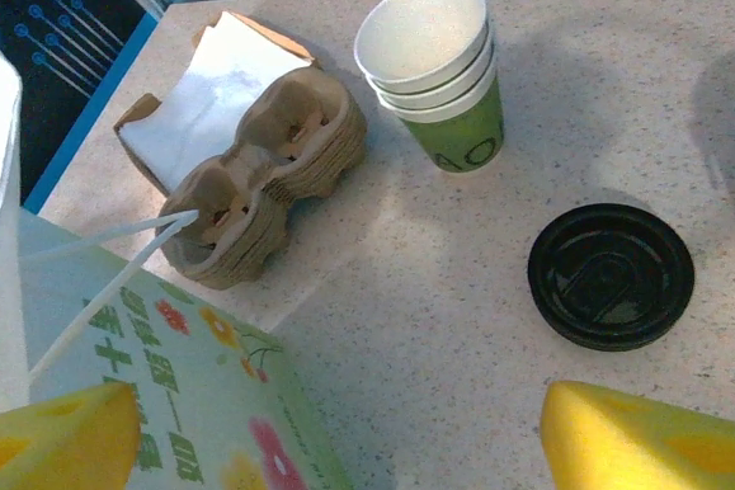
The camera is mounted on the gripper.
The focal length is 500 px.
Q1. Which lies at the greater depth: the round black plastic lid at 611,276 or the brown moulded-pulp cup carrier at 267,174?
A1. Given the round black plastic lid at 611,276 and the brown moulded-pulp cup carrier at 267,174, the farther one from the lens is the brown moulded-pulp cup carrier.

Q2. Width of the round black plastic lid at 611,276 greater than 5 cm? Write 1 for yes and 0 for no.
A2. 1

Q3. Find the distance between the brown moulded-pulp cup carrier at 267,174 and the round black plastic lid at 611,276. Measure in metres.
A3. Between the brown moulded-pulp cup carrier at 267,174 and the round black plastic lid at 611,276, the distance is 0.269 m.

